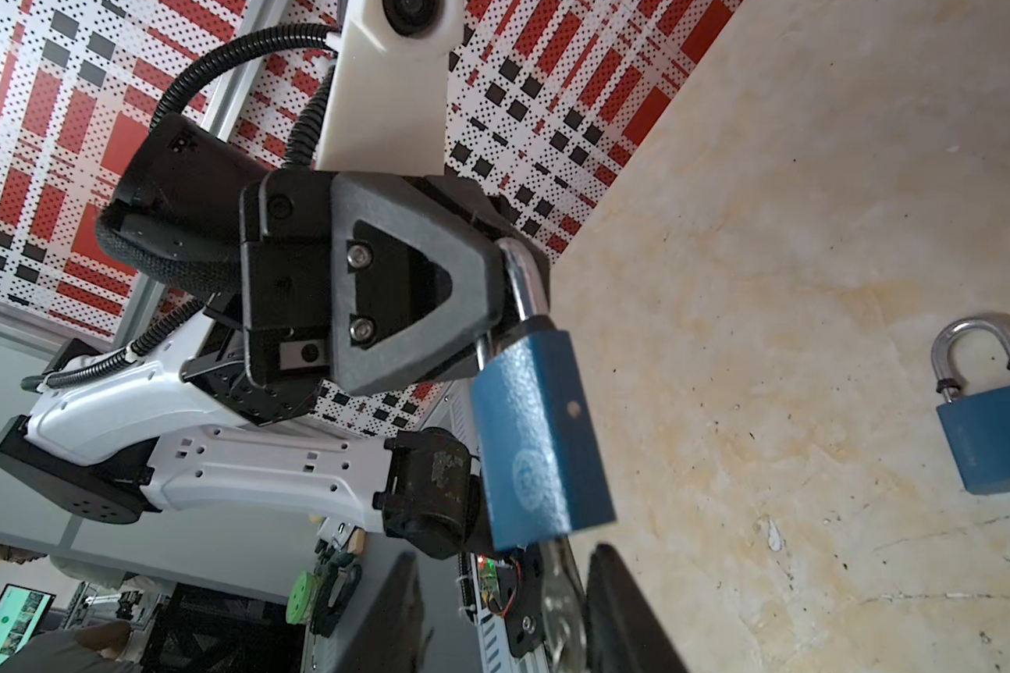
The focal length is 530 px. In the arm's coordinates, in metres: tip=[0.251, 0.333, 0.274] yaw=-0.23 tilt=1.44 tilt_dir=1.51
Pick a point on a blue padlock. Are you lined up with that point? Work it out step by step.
Blue padlock: at (540, 444)
Where the gripper would land, going straight down: below the picture
Gap right in the picture ~ 0.018 m
Gap up in the picture ~ 0.016 m
Picture right, in the arm's axes = (cos(yaw), sin(yaw)) = (cos(-0.23), sin(-0.23)) = (0.974, -0.228)
Picture up, in the arm's axes = (-sin(yaw), cos(yaw)) = (0.228, 0.974)
Move = gap right * picture right + gap up * picture up = 0.018 * (0.974, -0.228) + 0.016 * (0.228, 0.974) = (0.021, 0.011) m
Target = tip + move = (0.251, 0.333) + (0.021, 0.011) = (0.272, 0.344) m
Length of the move = sqrt(0.021**2 + 0.011**2) = 0.024 m
Lined up (within 0.02 m)? 0.024 >= 0.02, so no
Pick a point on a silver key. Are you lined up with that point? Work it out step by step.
Silver key: at (562, 606)
Where the gripper would land, going straight down: below the picture
Gap right in the picture ~ -0.253 m
Gap up in the picture ~ 0.137 m
Picture right, in the arm's axes = (cos(yaw), sin(yaw)) = (cos(-0.23), sin(-0.23)) = (0.974, -0.228)
Picture up, in the arm's axes = (-sin(yaw), cos(yaw)) = (0.228, 0.974)
Move = gap right * picture right + gap up * picture up = -0.253 * (0.974, -0.228) + 0.137 * (0.228, 0.974) = (-0.215, 0.191) m
Target = tip + move = (0.251, 0.333) + (-0.215, 0.191) = (0.036, 0.524) m
Length of the move = sqrt((-0.215)**2 + 0.191**2) = 0.288 m
Lined up (within 0.02 m)? 0.288 >= 0.02, so no
